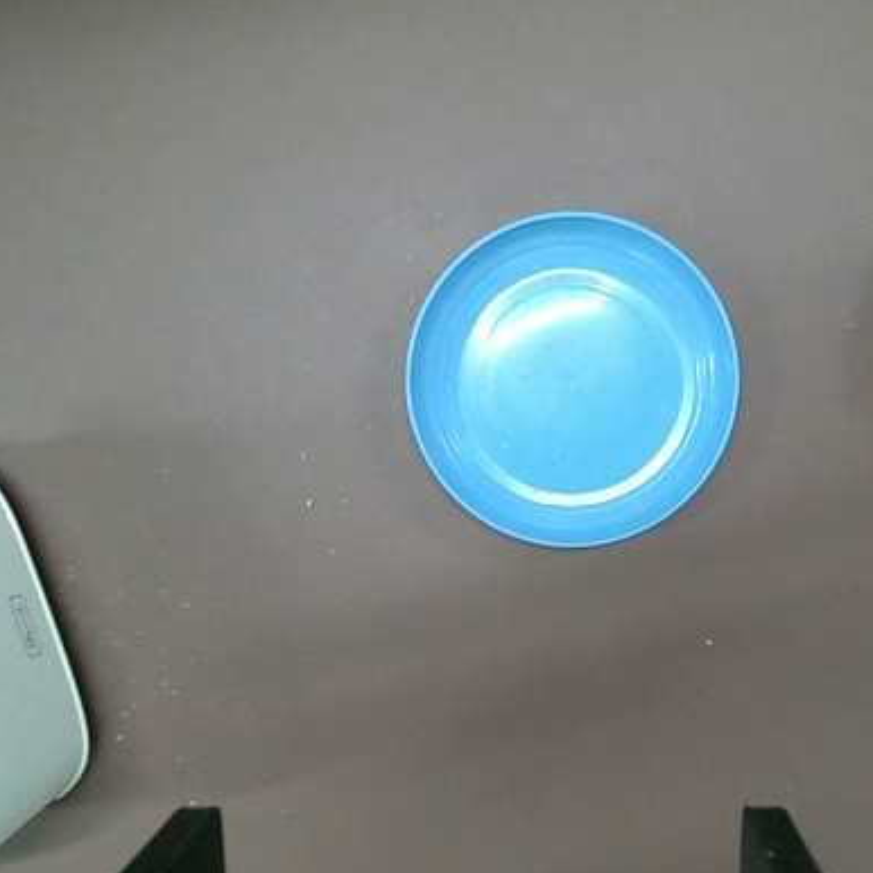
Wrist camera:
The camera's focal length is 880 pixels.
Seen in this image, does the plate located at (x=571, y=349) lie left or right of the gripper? right
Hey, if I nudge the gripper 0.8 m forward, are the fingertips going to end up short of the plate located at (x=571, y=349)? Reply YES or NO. NO.
